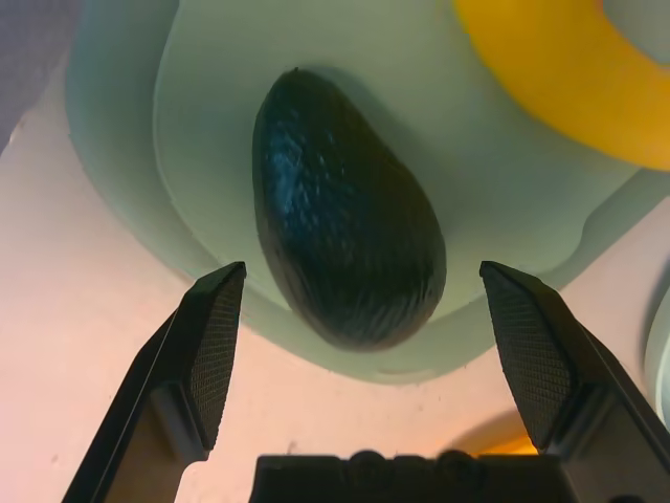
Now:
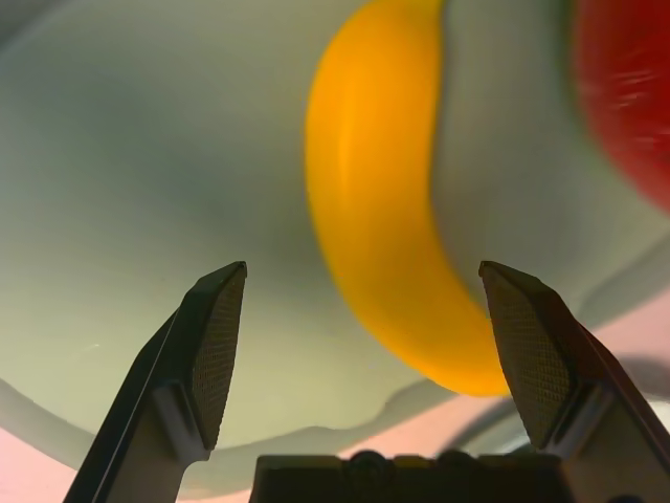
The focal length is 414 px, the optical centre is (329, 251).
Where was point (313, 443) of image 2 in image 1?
hidden
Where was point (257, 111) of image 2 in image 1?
out of view
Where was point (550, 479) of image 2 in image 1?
on the gripper
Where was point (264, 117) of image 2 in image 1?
out of view
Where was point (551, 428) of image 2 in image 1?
on the gripper
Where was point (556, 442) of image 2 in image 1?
on the gripper
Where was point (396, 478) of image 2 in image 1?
on the gripper
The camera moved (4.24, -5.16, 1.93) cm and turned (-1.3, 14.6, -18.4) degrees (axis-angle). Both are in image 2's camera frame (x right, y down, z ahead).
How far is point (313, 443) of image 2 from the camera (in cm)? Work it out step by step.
Same point in image 1: hidden, so can't triangulate
Depth ≈ 18.4 cm
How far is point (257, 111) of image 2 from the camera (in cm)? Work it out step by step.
Same point in image 1: out of view, so can't triangulate
Depth ≈ 12.1 cm
